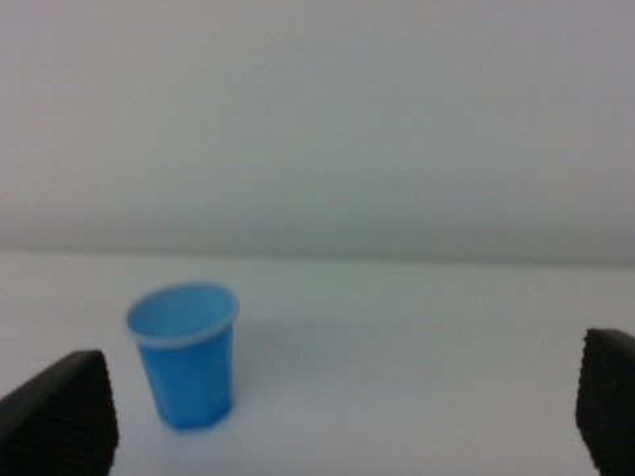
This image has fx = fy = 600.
Would the hand remain short of the cup following a 0.16 m forward move along its axis?
1: No 2: Yes
2
Do I correct left or right to get aligned with the cup?
1: right 2: left
2
